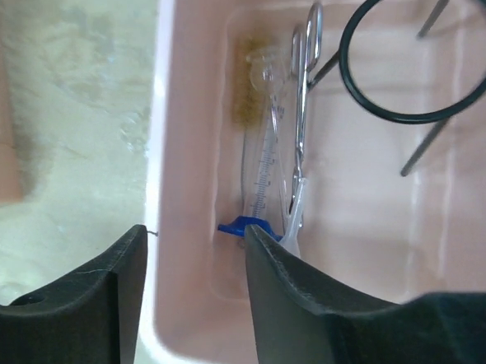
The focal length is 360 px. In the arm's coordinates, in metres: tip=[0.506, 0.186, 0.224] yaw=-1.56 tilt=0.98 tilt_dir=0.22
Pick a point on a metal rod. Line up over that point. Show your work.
Metal rod: at (412, 161)
Where the gripper would land: (260, 220)
Offset right in the image ~ 0.124 m
Offset up in the image ~ 0.048 m
Image right, in the arm's axes = (cos(yaw), sin(yaw)) = (cos(-1.56), sin(-1.56)) = (0.011, -1.000)
Image up, in the arm's axes = (-sin(yaw), cos(yaw)) = (1.000, 0.011)
Move = offset right * image right + offset up * image up = 0.124 * (0.011, -1.000) + 0.048 * (1.000, 0.011) = (0.049, -0.123) m
New position = tip + move = (0.506, 0.186) + (0.049, -0.123) = (0.555, 0.063) m
Length of the move = sqrt(0.049**2 + (-0.123)**2) = 0.132 m
Already lined up (within 0.02 m)? 0.132 >= 0.02, so no
